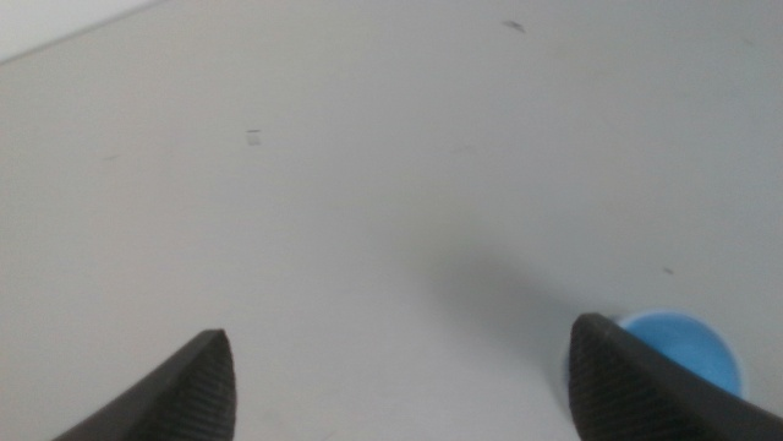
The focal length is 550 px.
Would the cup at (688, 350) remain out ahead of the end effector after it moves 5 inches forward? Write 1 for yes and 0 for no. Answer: 1
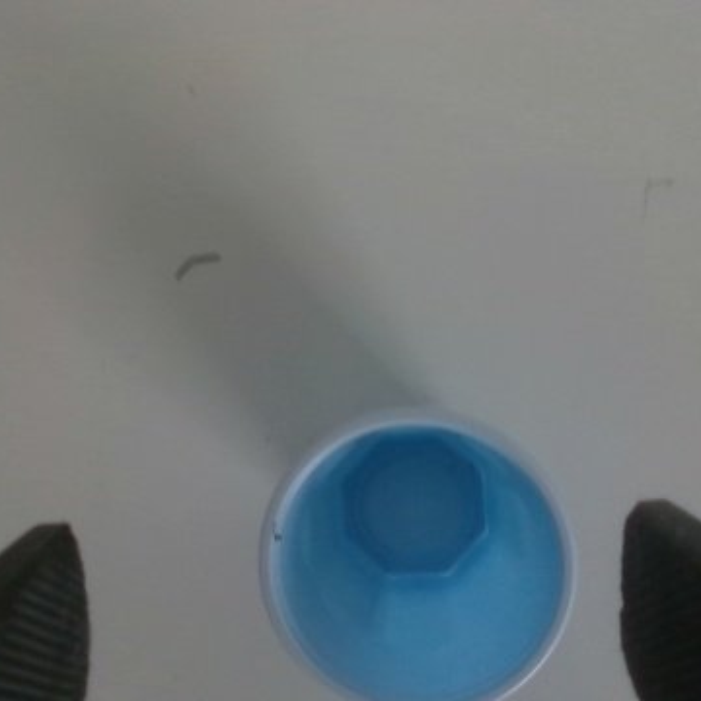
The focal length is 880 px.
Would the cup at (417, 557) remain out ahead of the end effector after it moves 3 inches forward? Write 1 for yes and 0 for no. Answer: 1
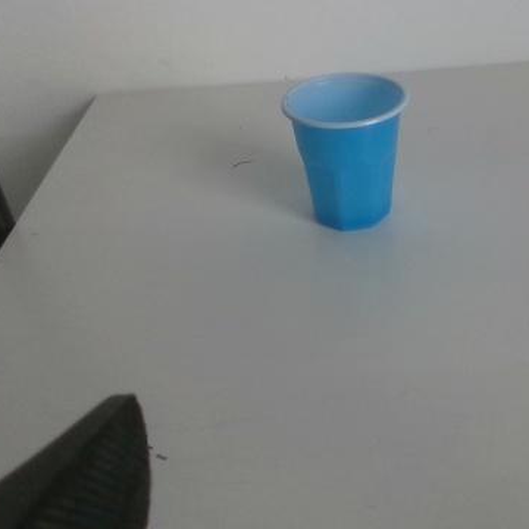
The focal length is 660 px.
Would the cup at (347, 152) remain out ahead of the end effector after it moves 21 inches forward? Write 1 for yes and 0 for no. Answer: 0
